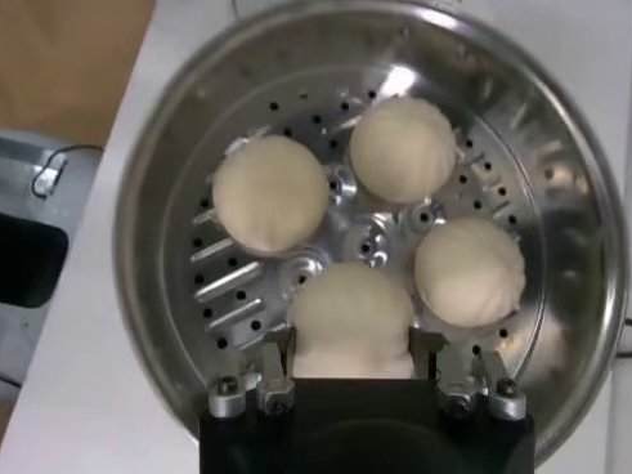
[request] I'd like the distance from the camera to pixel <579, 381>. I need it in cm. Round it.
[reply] 22
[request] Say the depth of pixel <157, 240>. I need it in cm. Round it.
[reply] 26
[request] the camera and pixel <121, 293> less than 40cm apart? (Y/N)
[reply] Y
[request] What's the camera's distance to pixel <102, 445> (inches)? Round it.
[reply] 16
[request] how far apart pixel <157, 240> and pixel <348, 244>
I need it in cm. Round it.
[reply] 13
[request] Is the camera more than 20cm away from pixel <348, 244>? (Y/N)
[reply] Y
